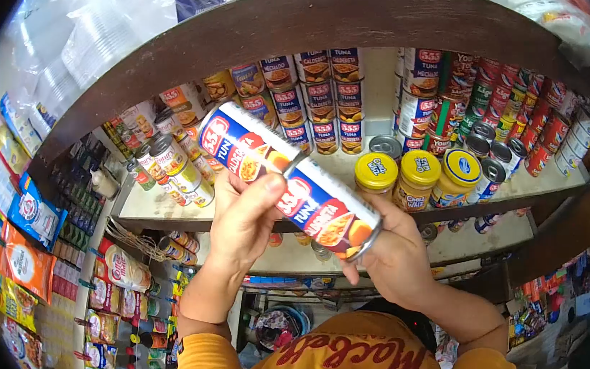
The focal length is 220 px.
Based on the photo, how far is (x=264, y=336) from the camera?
1.099 metres

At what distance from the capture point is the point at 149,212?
0.473 m

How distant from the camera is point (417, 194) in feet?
0.931

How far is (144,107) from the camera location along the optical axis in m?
0.318

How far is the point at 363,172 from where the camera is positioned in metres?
0.284

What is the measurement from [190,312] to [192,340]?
53mm

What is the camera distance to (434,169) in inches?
10.18

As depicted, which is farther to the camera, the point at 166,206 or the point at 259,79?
the point at 166,206

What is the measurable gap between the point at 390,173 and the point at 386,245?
5.23 inches

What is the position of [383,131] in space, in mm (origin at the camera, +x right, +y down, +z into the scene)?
(188, -112, 431)

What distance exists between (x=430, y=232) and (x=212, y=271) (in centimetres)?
48.7

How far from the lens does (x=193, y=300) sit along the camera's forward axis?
0.835 feet

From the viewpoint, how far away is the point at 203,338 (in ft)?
0.732

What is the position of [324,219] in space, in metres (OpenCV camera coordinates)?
(0.022, 0.026, 0.163)

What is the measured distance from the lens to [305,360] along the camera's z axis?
0.217 meters

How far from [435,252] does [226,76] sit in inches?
29.18

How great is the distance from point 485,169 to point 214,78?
473 millimetres

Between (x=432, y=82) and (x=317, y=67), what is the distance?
169 mm

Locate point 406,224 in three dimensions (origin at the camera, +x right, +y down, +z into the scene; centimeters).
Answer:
(10.0, 3.6, 17.9)
